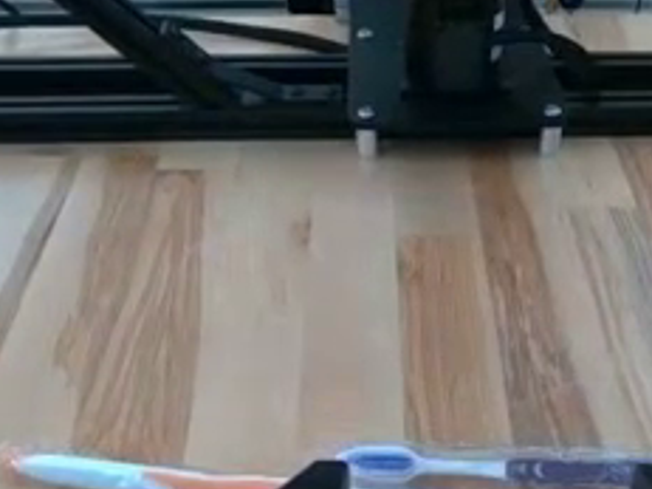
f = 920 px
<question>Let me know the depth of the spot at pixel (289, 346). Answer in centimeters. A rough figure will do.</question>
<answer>I'd estimate 41 cm.</answer>
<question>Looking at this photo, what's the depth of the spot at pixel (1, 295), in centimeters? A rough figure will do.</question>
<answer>Looks like 45 cm.</answer>
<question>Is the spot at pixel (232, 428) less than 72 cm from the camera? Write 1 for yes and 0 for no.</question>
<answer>1</answer>
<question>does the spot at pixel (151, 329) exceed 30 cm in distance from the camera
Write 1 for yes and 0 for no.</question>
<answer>1</answer>
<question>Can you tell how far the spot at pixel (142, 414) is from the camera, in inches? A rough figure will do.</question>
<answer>It's roughly 15 in from the lens.</answer>
